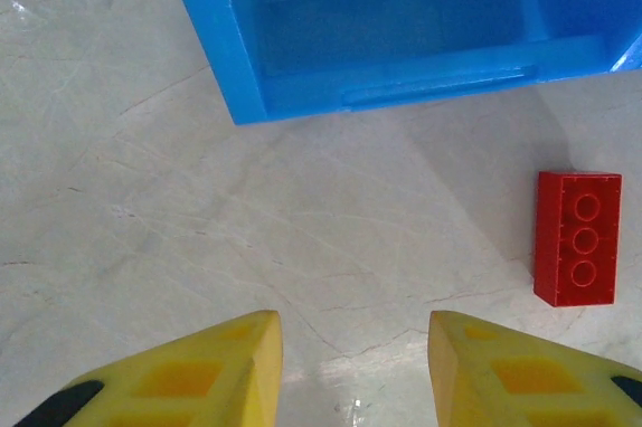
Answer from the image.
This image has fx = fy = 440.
From the fingertips, the distance to the red lego comes to 0.16 m.
